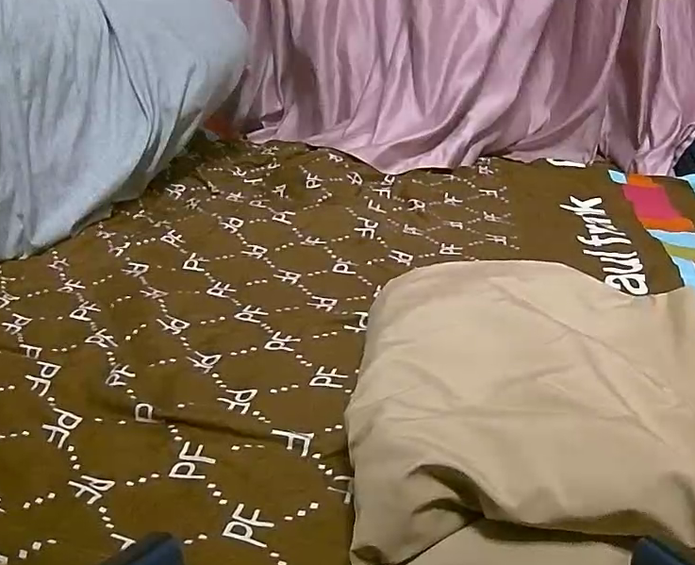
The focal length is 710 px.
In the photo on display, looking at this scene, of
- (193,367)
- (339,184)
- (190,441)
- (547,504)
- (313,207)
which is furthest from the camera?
(339,184)

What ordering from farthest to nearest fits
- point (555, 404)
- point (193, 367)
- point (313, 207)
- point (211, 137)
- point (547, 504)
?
point (211, 137), point (313, 207), point (193, 367), point (555, 404), point (547, 504)

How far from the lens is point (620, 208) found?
3.464ft

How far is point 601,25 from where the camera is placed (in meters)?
1.341

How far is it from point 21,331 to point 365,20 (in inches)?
39.07

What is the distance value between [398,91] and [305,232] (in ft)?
1.657

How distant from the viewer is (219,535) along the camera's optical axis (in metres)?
0.376

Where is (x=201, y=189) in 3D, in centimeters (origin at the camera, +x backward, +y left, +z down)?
(-103.3, 21.9, -14.2)

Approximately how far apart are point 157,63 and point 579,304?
0.736 m

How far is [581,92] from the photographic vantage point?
55.26 inches

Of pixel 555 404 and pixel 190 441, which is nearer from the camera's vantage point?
pixel 555 404

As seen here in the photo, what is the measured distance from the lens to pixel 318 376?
1.835ft

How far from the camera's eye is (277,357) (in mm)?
590

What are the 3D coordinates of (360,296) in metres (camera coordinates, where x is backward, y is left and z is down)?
(-0.716, -0.013, 0.014)

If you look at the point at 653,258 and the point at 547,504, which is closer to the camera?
the point at 547,504

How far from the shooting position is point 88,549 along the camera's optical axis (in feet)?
1.156

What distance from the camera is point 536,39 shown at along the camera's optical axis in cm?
129.9

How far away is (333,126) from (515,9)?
0.433 meters

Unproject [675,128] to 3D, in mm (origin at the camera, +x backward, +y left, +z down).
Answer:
(-1394, -705, -355)

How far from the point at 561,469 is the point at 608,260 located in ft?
1.870

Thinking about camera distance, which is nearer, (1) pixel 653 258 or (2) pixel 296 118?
(1) pixel 653 258

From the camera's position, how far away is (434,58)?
4.037 feet

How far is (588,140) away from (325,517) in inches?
49.82
